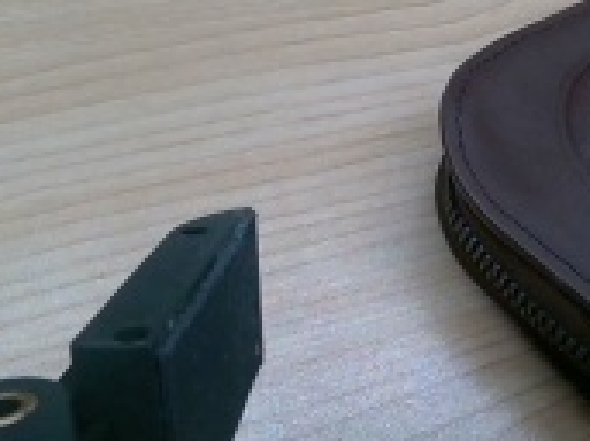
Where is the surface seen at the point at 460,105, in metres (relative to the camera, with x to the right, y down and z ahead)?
(0.033, -0.023, 0.147)

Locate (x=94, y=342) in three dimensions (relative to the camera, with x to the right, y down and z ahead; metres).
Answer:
(-0.018, 0.011, 0.072)

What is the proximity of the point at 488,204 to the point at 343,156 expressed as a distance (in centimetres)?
4.9

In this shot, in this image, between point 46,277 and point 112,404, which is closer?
point 112,404

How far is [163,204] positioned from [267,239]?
0.079ft

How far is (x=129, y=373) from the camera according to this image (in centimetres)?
7.1

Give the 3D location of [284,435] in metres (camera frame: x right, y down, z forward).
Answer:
(-0.001, 0.037, 0.132)

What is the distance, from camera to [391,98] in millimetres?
187

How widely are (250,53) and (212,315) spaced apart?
0.417 ft

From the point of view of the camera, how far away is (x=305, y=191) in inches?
6.60

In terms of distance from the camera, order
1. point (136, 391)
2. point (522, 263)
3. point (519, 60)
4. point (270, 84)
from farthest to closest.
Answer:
1. point (270, 84)
2. point (519, 60)
3. point (522, 263)
4. point (136, 391)

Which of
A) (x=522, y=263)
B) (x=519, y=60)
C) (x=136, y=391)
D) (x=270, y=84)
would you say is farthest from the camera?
(x=270, y=84)

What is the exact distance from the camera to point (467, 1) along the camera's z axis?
21.3 cm

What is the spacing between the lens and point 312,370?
0.14 m

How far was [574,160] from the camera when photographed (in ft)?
0.45

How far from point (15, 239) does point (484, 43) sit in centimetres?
12.7

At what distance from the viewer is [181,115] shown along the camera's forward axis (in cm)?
18.4

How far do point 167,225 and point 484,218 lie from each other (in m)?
0.07

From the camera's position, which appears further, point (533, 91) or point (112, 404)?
point (533, 91)

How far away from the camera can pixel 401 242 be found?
158 millimetres

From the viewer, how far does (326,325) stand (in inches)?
5.73

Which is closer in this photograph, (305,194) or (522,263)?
(522,263)

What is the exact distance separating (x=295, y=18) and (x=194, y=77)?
0.04 m
